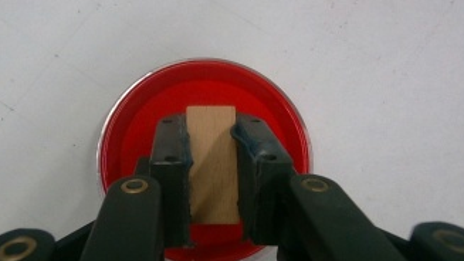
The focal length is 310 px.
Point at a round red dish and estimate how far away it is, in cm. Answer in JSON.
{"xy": [205, 81], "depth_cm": 12.0}
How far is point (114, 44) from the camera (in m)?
0.135
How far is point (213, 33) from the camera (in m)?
0.137
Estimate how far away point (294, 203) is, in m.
0.074
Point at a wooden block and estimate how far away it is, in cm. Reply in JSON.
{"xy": [210, 119], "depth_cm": 9.7}
